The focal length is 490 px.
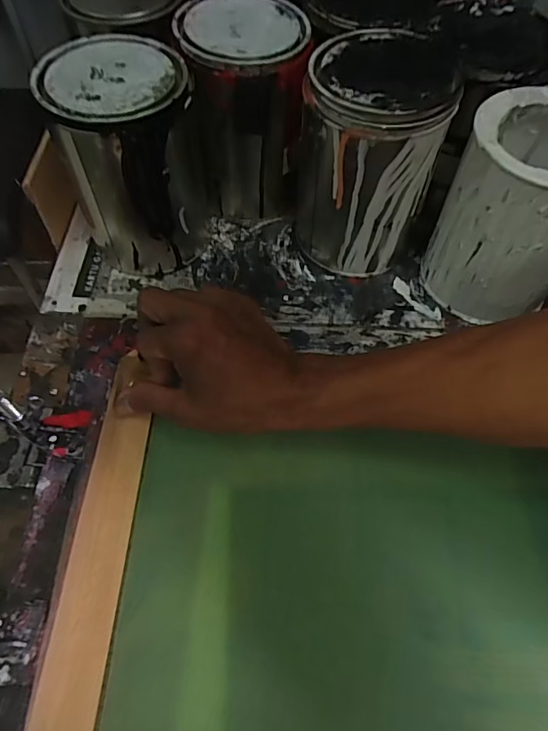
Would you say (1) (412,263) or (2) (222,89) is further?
(1) (412,263)

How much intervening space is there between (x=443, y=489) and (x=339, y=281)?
199 millimetres

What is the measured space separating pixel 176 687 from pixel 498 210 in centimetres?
36.0

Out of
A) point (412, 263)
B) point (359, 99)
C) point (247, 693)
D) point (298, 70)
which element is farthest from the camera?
point (412, 263)

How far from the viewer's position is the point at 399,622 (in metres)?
0.304

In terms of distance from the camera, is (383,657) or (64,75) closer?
(383,657)

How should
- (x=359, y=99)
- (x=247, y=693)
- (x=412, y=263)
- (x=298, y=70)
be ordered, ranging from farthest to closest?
(x=412, y=263) > (x=298, y=70) > (x=359, y=99) > (x=247, y=693)

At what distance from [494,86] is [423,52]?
0.194 feet

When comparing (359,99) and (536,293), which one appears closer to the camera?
(359,99)

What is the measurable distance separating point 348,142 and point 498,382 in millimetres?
187

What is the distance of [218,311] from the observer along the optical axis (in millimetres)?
319

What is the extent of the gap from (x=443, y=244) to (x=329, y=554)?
0.252m

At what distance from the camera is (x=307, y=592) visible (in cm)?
31.4

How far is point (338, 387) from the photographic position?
0.308 m

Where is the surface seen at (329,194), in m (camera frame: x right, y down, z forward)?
(0.043, -0.134, 0.384)

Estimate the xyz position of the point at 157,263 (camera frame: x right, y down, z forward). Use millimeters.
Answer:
(-103, -90, 435)

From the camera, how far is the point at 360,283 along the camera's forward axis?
43.9 cm

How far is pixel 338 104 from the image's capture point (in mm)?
321

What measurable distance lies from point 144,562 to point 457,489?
218 mm

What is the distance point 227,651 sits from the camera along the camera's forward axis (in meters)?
0.294

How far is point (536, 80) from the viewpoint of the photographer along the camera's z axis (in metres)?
0.357

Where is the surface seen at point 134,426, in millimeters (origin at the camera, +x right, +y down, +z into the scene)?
(-104, 45, 366)

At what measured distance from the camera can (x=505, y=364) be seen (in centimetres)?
27.9
